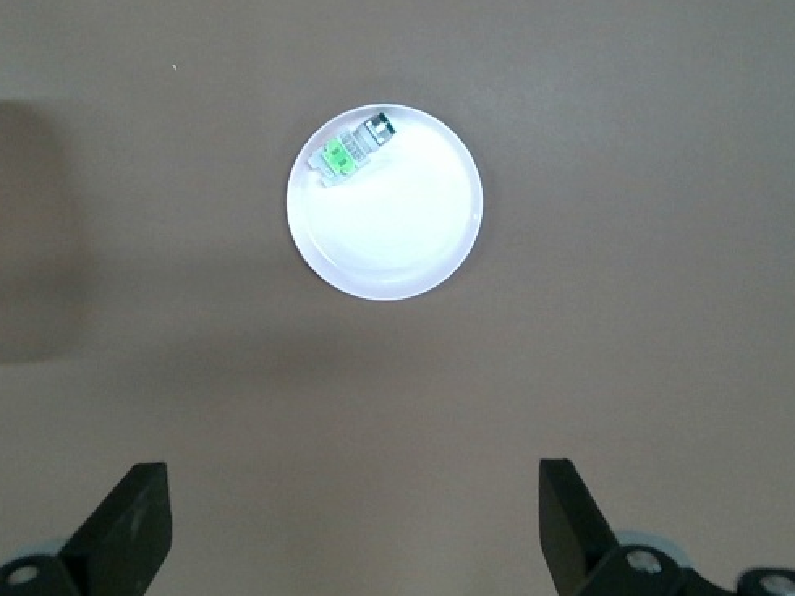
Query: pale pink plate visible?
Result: Yes
